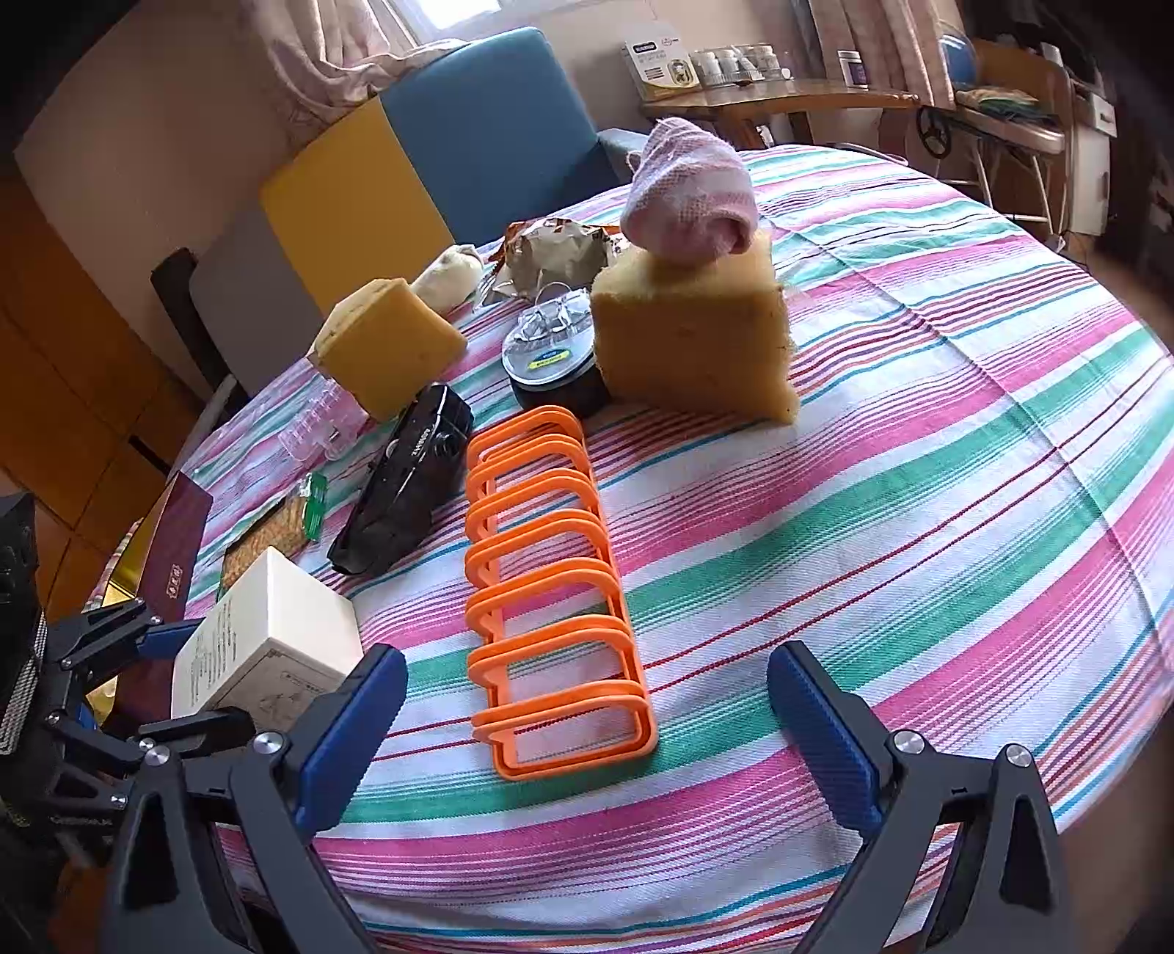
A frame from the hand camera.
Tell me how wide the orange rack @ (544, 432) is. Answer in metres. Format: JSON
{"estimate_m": 0.048}
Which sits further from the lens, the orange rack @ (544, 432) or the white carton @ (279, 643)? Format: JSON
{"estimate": "orange rack"}
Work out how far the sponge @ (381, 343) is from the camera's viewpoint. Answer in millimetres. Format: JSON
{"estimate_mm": 234}
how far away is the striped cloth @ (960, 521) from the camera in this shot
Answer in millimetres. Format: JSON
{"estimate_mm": 104}
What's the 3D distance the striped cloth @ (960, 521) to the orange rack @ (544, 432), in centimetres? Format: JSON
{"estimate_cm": 15.3}
